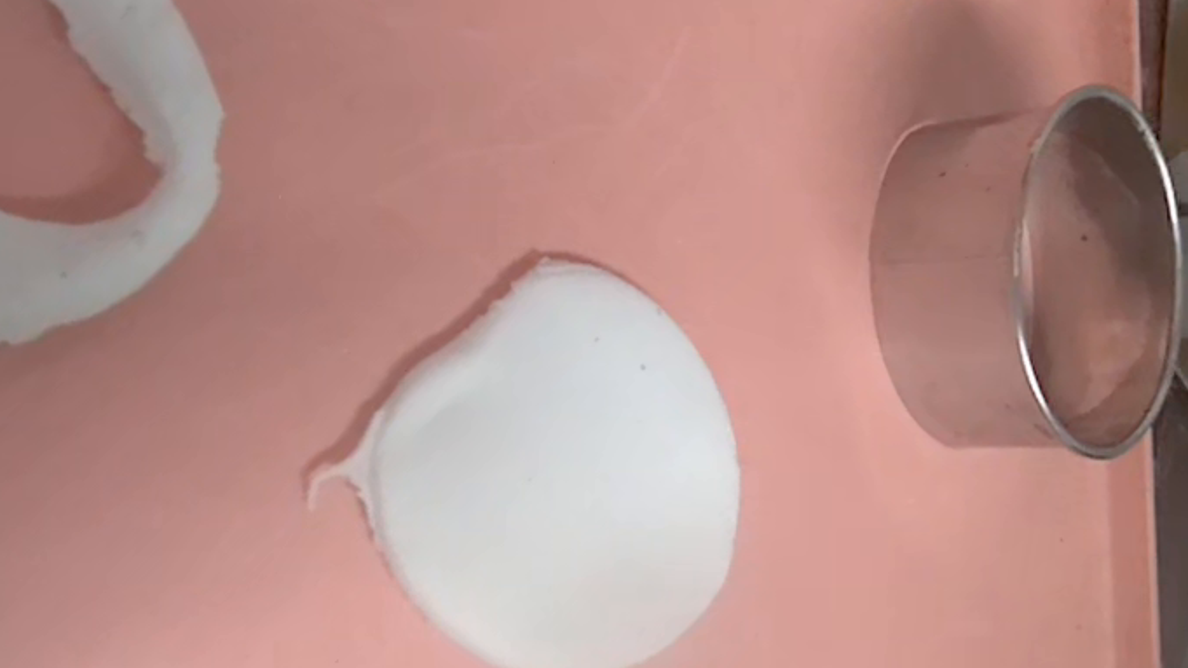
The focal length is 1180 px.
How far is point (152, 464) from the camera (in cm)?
14.6
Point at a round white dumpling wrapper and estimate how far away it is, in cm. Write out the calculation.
Pixel: (539, 470)
Endpoints: (421, 609), (706, 368)
Apparent size = sqrt((706 - 421)^2 + (609 - 368)^2) = 373 px
Real size ≈ 6.2 cm
Depth = focal length * real size / apparent size = 1180 * 6.2 / 373 = 19.6 cm
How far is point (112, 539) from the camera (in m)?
0.143
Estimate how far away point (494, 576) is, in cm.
17.8
